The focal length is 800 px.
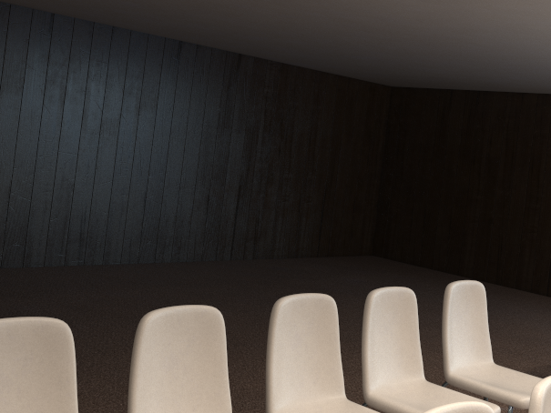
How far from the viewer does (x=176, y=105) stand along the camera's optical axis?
8.88 m

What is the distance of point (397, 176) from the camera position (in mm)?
11226

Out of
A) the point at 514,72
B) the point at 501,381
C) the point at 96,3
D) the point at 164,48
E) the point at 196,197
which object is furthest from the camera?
the point at 196,197

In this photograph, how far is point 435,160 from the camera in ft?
35.3

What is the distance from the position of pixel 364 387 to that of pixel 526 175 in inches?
273

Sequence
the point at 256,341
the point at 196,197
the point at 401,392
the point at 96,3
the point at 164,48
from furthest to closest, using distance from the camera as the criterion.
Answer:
the point at 196,197
the point at 164,48
the point at 96,3
the point at 256,341
the point at 401,392

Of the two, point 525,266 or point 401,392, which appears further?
point 525,266

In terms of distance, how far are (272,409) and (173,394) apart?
1.47ft

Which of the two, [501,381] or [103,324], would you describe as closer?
[501,381]

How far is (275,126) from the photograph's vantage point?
992 cm

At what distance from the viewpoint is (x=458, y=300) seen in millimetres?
4058

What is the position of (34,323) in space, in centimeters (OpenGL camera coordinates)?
(-71, -34, -248)

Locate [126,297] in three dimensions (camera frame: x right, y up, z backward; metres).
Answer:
(-1.28, -0.77, -7.13)

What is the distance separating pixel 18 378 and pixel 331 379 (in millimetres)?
1337

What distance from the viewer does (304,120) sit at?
403 inches

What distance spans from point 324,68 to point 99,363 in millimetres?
5717

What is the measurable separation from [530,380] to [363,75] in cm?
667

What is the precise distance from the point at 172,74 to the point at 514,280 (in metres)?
4.86

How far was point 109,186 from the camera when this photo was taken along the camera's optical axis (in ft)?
27.8

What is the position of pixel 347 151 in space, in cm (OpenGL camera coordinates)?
(99, 76, -1088)

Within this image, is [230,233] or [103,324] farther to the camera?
[230,233]

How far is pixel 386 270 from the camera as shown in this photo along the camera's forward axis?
33.6 ft

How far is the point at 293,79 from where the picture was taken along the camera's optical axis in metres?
10.0
